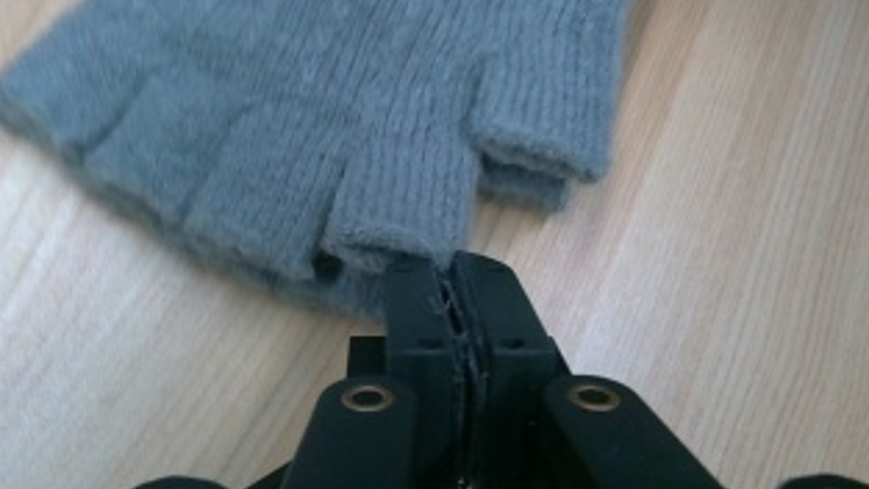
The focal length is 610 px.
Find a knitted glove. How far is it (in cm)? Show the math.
Position in the image: (287, 115)
Edge pixels: (43, 147), (606, 147)
Size in the image = 606 - 43 = 563 px
Physical size ≈ 11.8 cm
Distance = focal length · physical size / size in the image = 610 · 11.8 / 563 = 12.8 cm
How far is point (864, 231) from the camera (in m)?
0.150
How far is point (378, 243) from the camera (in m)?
0.102
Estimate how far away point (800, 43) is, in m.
0.162
